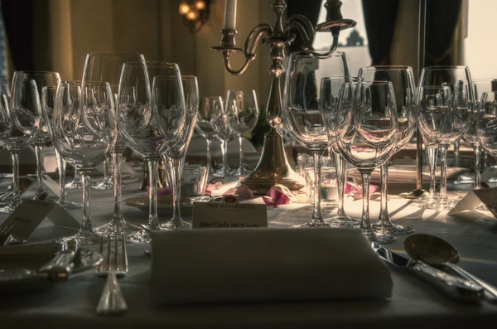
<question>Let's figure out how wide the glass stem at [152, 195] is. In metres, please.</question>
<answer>0.010 m or so.</answer>
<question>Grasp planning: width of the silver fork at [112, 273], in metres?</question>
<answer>It measures about 0.024 m.</answer>
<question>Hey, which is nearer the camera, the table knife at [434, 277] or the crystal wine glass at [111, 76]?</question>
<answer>Closer: the table knife</answer>
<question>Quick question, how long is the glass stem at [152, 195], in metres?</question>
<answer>I'd guess 0.088 m.</answer>
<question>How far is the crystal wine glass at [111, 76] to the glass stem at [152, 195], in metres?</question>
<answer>roughly 0.169 m</answer>
